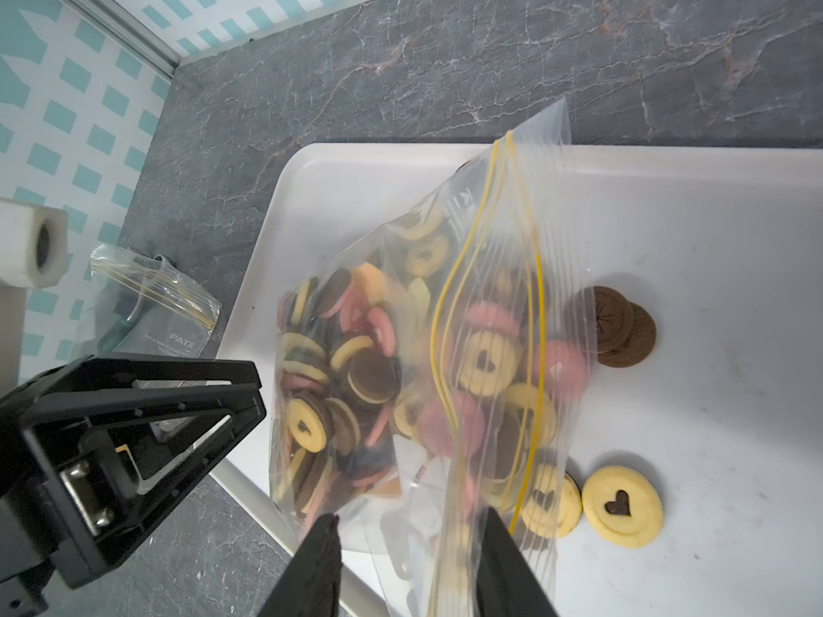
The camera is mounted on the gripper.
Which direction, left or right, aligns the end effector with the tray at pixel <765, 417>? right
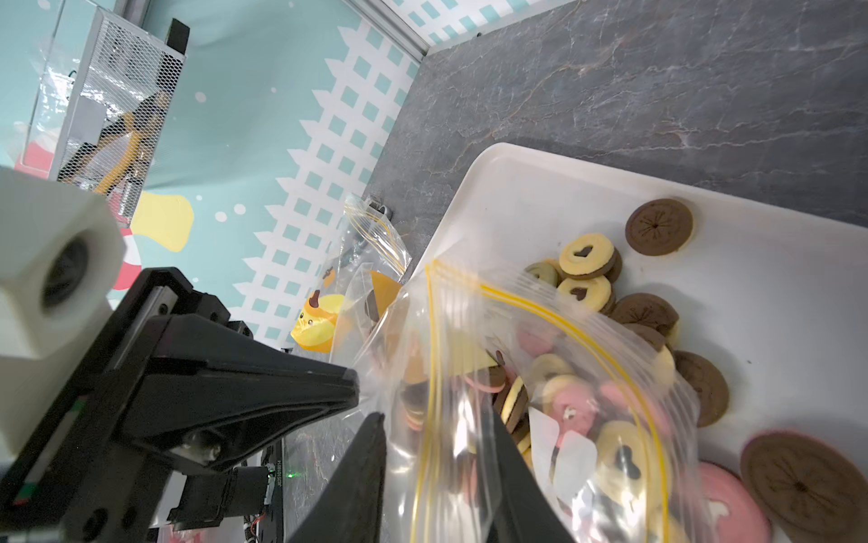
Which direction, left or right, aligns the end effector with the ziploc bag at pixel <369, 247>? left
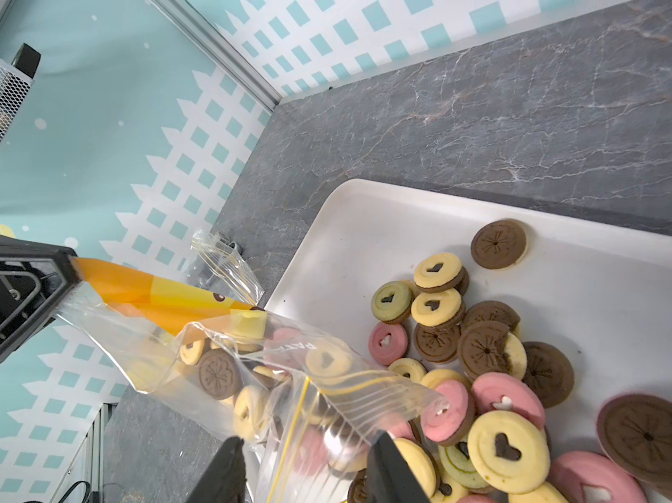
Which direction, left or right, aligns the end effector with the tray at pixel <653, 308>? right
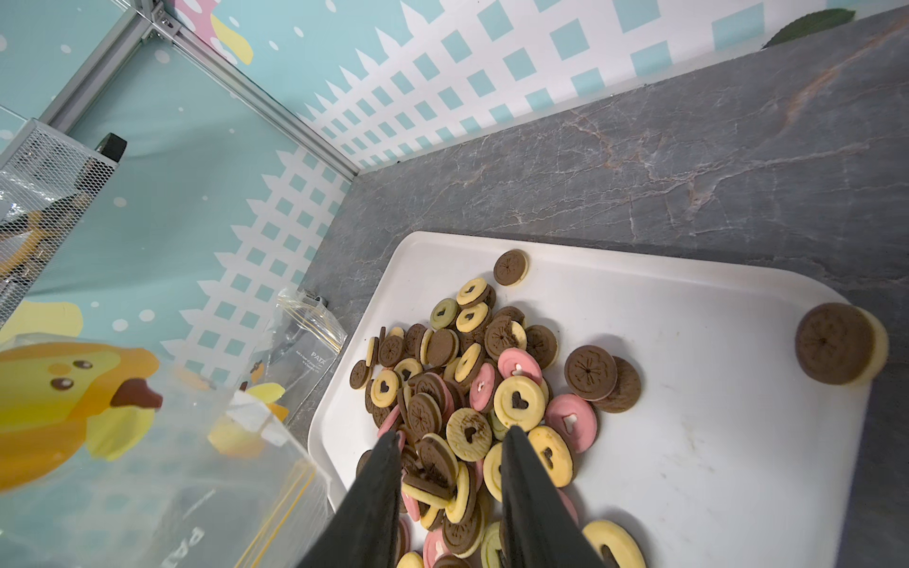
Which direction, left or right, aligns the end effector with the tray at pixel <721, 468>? right
